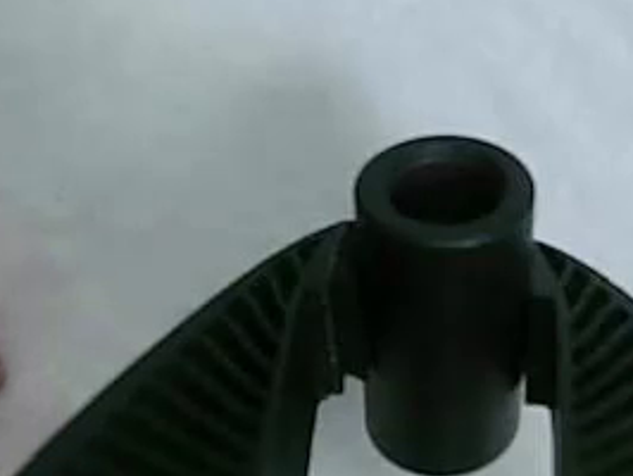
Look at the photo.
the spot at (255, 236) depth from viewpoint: 6.2 inches
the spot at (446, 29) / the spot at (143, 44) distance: 1.7 inches
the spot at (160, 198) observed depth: 6.2 inches
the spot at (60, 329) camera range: 6.5 inches
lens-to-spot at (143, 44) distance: 6.1 inches
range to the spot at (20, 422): 6.6 inches
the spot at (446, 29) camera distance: 5.7 inches
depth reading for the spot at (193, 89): 6.1 inches
